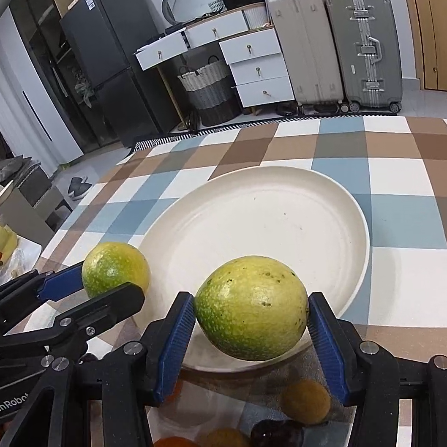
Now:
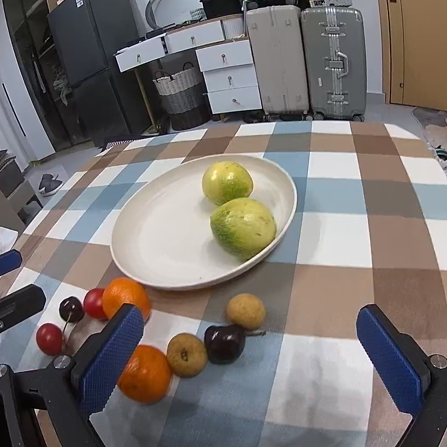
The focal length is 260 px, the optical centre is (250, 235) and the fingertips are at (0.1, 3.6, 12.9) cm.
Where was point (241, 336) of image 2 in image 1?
[299, 433]
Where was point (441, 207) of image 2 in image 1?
out of view
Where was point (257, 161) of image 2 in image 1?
[306, 174]
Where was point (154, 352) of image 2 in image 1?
out of view
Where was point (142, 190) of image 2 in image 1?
[167, 213]
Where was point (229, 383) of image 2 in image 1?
out of view
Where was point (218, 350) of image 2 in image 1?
out of view
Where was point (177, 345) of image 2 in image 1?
out of view
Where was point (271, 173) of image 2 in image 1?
[327, 192]
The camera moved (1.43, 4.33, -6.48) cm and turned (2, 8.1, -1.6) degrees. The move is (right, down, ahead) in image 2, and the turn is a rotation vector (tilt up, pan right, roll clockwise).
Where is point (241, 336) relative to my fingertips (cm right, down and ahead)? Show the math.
Same point in image 1: (299, 433)
Lens distortion: too large to triangulate
Depth ≈ 17.0 cm
Right of the camera ≈ -0.6 cm
Down from the camera ≈ 7.0 cm
From the fingertips = (right, down, depth) - fingertips = (-0.6, 7.0, 17.0) - (0.1, 3.6, 12.9) = (-0.7, 3.4, 4.1) cm
Between the fingers? no
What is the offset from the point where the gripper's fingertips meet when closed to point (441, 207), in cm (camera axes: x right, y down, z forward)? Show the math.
Same point in image 1: out of view, so can't triangulate
Depth ≈ 24.1 cm
Right of the camera ≈ 22.2 cm
Down from the camera ≈ -3.2 cm
From the fingertips = (right, down, depth) - fingertips = (22.2, -3.2, 24.1) - (0.1, 3.6, 12.9) = (22.1, -6.8, 11.2) cm
Between the fingers? no
